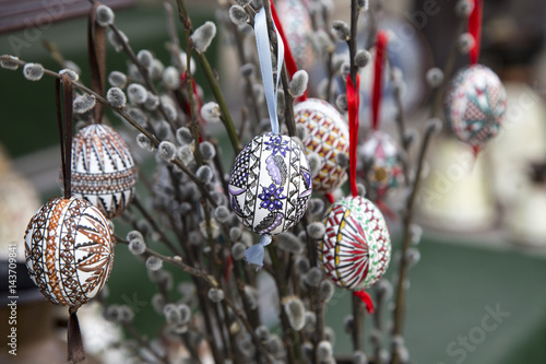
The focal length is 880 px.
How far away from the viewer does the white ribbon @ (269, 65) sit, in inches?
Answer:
Around 18.4 inches
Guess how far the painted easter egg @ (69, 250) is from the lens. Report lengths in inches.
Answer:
Around 18.3 inches
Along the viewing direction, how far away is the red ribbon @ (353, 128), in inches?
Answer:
Around 20.6 inches
